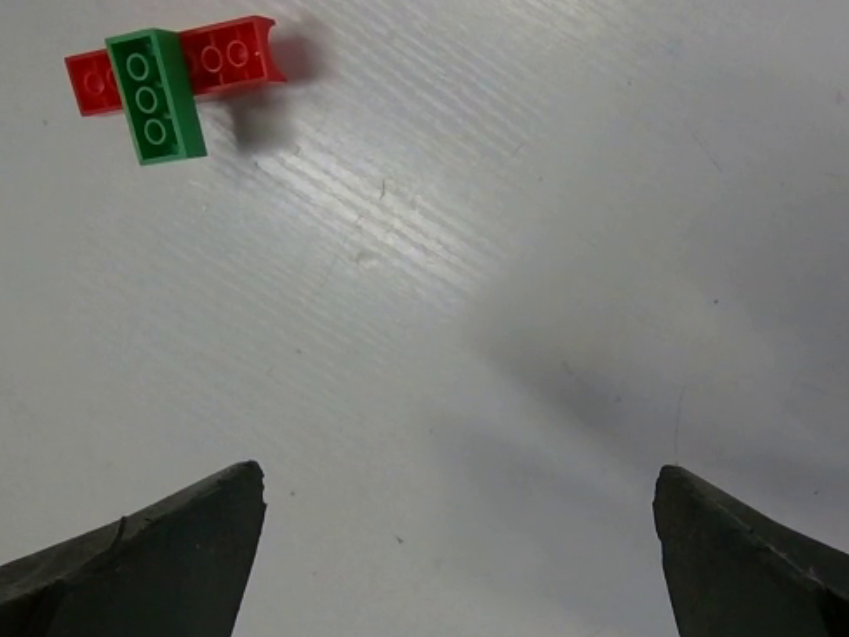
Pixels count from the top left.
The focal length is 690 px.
Q1. Which side of the red lego seen at (228, 58) needs a block so the small red plastic brick seen at (89, 68) can't slide sideways into it, right or left, from the camera's view?
Options: left | right
A1. left

Q2. To line up the gripper with the small green square plastic brick seen at (147, 60), which way, right or left, should the gripper be moved in the camera's view?
Options: left | right
A2. left

Q3. A lid slides in horizontally and hides the small red plastic brick seen at (89, 68) only after hiding the red lego seen at (228, 58). From which side of the image does it enter: right or left?
Options: left | right
A3. right

Q4. Is the small green square plastic brick seen at (147, 60) most distant from the left or right edge of the photo?
Options: right | left
A4. right

